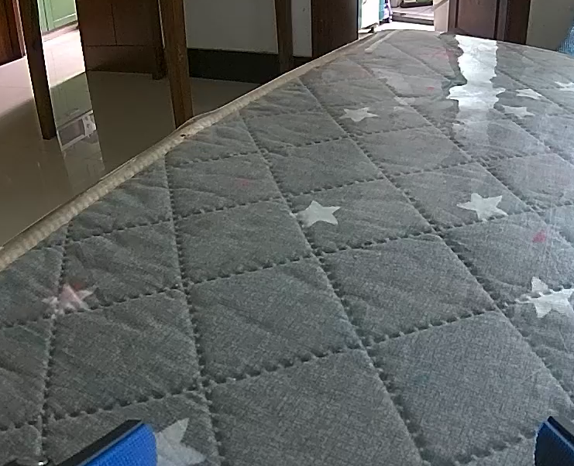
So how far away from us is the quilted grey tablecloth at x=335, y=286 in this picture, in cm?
I'd estimate 24.6 centimetres.
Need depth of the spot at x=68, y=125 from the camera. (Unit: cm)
I'd estimate 235.6 centimetres.
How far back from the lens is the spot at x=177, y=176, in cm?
I'd estimate 34.7 centimetres.
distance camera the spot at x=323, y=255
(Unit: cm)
26.5 centimetres, roughly.
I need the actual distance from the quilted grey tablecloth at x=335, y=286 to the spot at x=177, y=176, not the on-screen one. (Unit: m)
It's about 0.145 metres.
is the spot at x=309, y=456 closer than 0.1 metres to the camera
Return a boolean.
false
